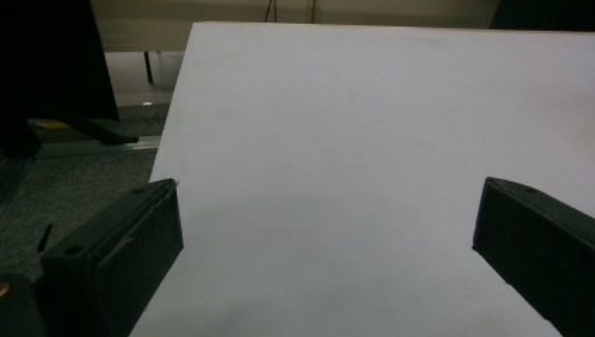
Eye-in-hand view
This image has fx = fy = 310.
Give me the direct distance from pixel x=539, y=65 to pixel x=357, y=164. (Unit: inches) Roughly is fine. Don't use digits.
Answer: thirteen inches
Check whether the distance from the camera to pixel x=402, y=73 is below 8 inches. Yes or no?
Answer: no
How far is pixel x=385, y=129 away from pixel x=402, y=73 (inches)? Roughly is fine. Don't use digits.
Answer: five inches
What distance separates pixel x=51, y=200 from the camera (inches)? Roughly is fine. Don't use digits.
Answer: forty inches
